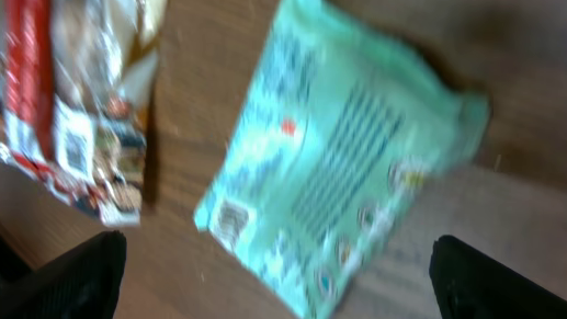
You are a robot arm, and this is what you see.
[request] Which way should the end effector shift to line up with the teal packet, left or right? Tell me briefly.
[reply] Right.
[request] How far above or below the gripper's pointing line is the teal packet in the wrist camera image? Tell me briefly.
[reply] A correction of 26 mm up.
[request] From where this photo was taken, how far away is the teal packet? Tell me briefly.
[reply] Depth: 106 mm.
